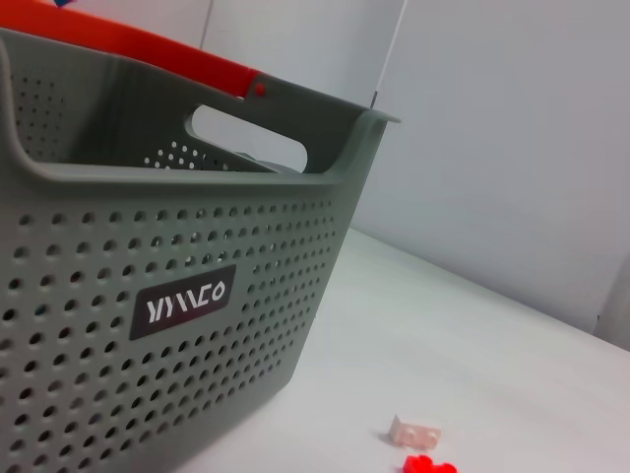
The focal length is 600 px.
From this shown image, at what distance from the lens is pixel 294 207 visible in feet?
0.969

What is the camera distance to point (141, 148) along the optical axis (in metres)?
0.481

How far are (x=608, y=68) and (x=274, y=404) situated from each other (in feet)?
2.037

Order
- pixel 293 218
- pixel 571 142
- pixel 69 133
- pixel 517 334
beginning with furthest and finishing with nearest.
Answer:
pixel 571 142 > pixel 517 334 > pixel 69 133 > pixel 293 218

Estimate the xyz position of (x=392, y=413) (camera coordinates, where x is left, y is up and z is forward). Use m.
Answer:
(-0.059, -0.123, 0.428)

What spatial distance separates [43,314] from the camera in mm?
192

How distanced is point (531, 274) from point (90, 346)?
0.719m

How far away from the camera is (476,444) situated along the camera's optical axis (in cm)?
42.2

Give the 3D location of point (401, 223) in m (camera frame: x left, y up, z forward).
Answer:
(-0.138, 0.026, 0.892)

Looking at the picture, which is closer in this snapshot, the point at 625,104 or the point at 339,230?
the point at 339,230

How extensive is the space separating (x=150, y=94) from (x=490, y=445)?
364 millimetres

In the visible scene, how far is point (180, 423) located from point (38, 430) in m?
0.083

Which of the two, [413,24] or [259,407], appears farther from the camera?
[413,24]

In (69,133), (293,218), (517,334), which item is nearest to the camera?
(293,218)

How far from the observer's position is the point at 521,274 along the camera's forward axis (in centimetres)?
82.8

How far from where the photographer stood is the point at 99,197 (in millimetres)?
189

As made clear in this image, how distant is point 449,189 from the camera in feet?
2.803

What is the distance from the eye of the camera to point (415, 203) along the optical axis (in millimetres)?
878

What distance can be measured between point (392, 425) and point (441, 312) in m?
0.290

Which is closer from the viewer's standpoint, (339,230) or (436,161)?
(339,230)

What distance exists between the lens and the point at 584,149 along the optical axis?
77.3 centimetres

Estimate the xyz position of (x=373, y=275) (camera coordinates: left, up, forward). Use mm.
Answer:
(-79, -43, 728)

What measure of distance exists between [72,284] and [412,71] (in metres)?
0.739
